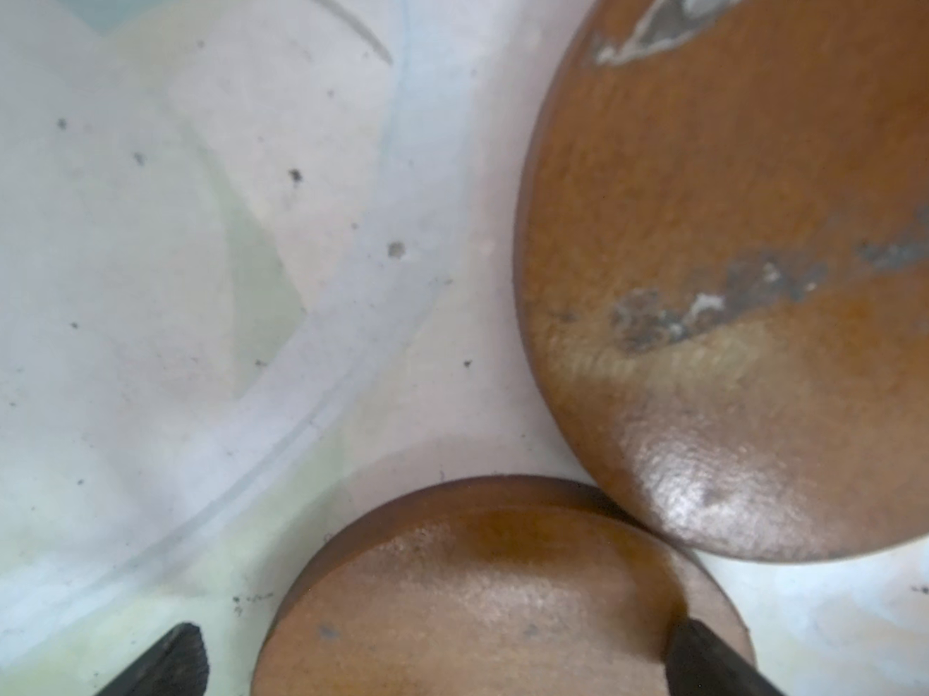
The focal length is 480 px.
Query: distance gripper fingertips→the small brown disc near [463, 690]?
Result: 0.012 metres.
